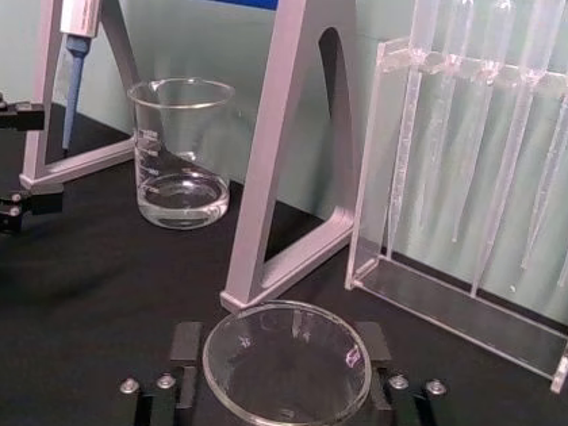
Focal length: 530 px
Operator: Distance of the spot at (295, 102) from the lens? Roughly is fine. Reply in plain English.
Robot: The spot at (295, 102) is at a depth of 34 centimetres.
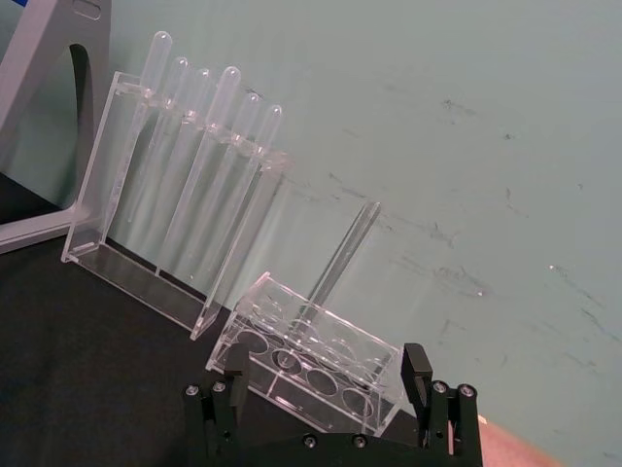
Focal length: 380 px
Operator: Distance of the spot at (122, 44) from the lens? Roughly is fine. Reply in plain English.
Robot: The spot at (122, 44) is at a depth of 38 centimetres.
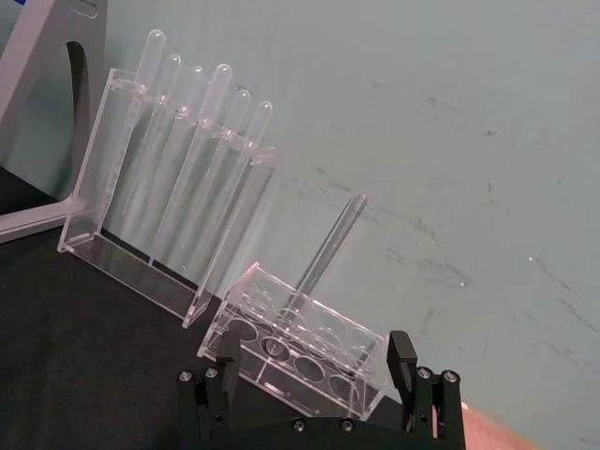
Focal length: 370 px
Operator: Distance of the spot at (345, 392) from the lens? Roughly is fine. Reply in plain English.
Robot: The spot at (345, 392) is at a depth of 36 centimetres.
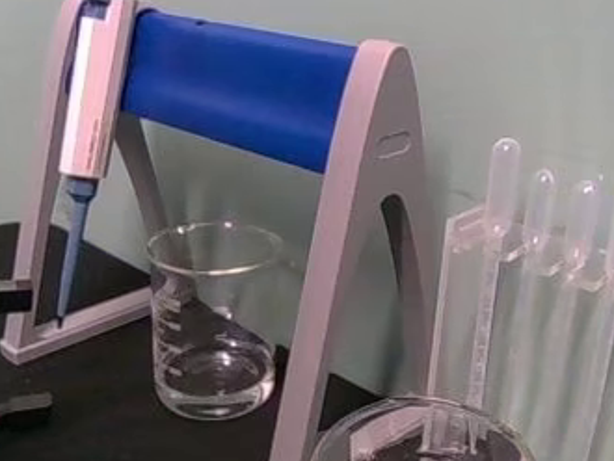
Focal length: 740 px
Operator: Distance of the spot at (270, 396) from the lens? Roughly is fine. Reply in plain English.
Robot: The spot at (270, 396) is at a depth of 54 centimetres.
